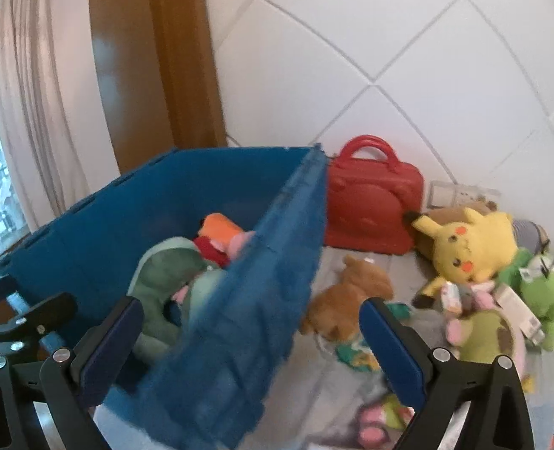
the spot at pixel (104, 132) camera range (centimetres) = 95.9
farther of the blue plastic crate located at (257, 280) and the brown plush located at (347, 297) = brown plush
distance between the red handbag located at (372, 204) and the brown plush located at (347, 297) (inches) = 10.0
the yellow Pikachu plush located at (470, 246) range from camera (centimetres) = 43.7
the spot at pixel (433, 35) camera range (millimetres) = 448
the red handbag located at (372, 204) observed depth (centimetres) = 59.1
